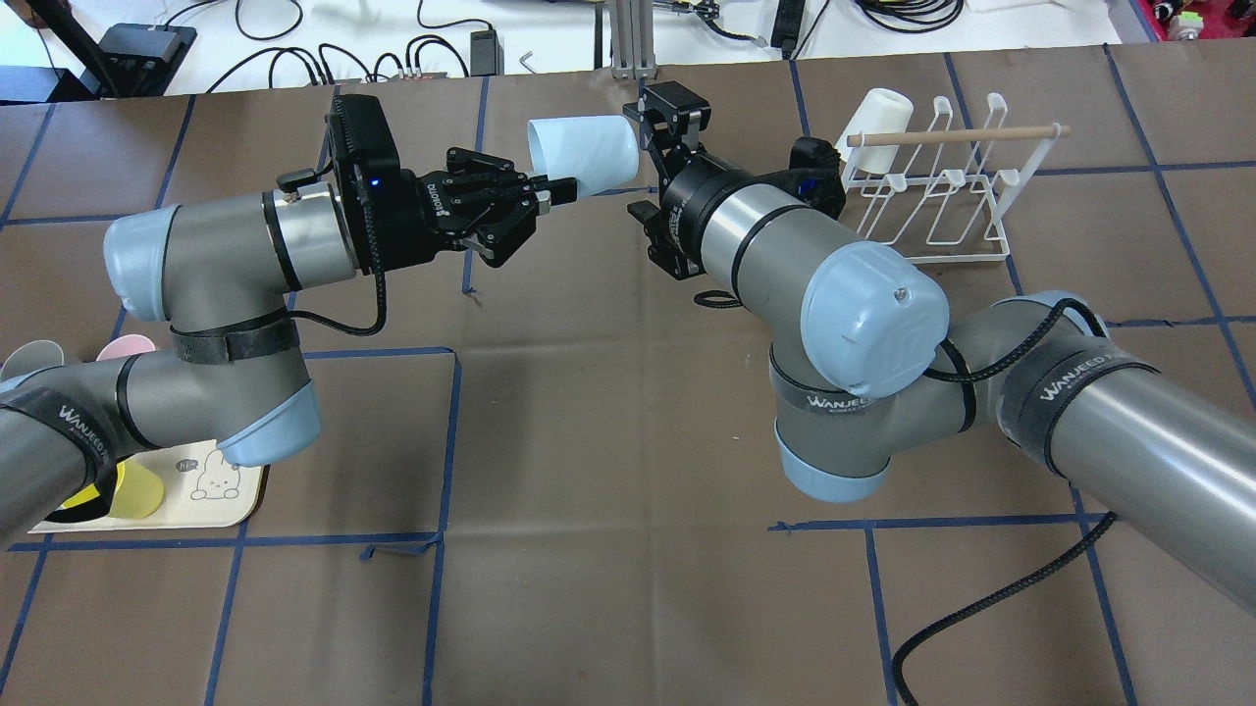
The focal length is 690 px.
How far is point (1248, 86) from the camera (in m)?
1.000
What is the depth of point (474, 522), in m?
0.802
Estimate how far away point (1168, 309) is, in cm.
86.6
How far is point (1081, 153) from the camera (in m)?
0.969
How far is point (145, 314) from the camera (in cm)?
47.2
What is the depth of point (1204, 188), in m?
0.938
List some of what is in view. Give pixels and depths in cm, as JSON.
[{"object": "white ikea cup", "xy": [882, 111], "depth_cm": 81.9}, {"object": "aluminium frame post", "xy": [633, 57], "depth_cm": 103.4}, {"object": "black power adapter", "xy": [486, 52], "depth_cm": 120.7}]
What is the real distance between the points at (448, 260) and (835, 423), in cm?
67.4
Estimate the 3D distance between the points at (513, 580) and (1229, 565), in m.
0.639
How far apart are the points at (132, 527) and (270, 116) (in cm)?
64.6
